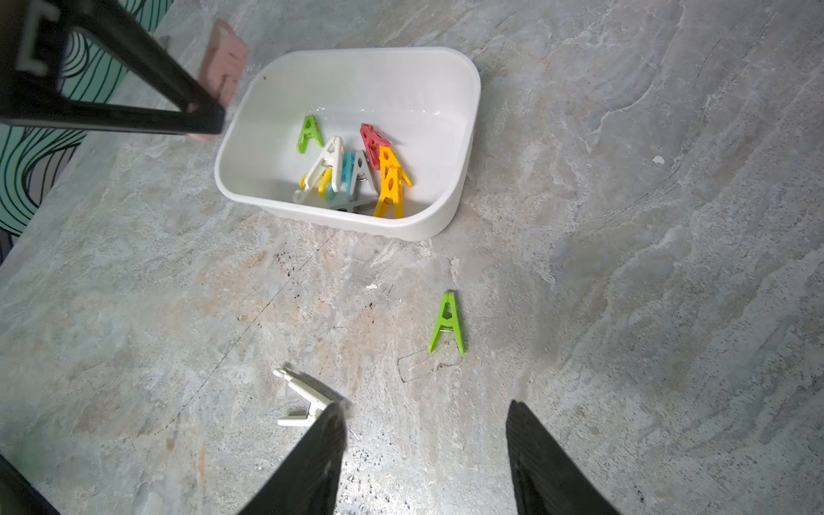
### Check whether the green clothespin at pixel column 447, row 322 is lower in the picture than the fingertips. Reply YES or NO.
NO.

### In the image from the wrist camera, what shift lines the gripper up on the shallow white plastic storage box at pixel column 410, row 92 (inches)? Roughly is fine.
Just 0 in left and 4 in up.

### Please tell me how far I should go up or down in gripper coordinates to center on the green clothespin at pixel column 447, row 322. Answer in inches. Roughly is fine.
It's 3 in down.

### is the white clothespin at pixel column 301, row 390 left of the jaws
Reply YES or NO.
YES

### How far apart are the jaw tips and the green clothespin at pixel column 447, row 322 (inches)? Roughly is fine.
approx 6 in

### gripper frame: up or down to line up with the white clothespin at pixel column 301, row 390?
It's down in the gripper's frame.

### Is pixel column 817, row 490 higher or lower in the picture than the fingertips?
In the picture, pixel column 817, row 490 appears lower than the fingertips.

